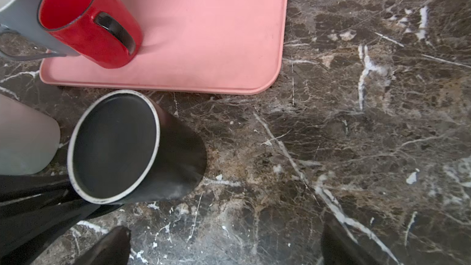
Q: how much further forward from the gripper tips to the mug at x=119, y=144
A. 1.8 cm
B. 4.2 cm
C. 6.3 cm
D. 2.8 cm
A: C
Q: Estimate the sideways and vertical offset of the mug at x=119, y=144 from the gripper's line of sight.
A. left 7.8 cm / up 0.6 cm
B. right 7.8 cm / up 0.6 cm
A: A
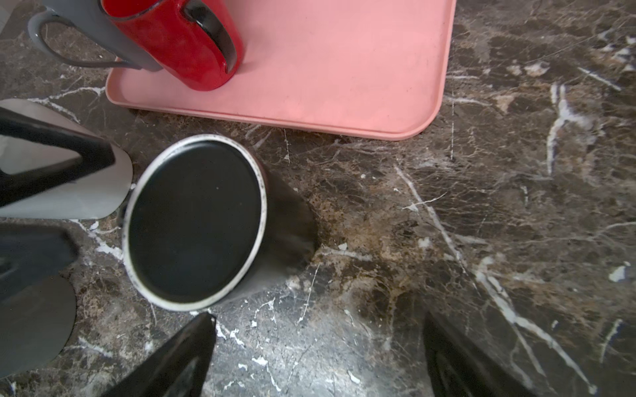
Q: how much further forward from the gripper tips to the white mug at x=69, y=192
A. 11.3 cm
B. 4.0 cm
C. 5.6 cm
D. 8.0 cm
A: A
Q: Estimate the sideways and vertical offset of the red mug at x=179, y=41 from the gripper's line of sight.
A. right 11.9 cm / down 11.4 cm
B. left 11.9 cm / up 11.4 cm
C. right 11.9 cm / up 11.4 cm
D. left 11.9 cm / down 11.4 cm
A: B
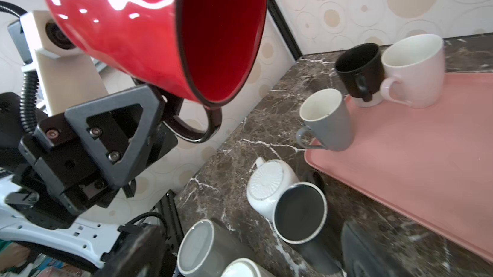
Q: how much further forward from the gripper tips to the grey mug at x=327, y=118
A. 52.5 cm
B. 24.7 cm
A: B
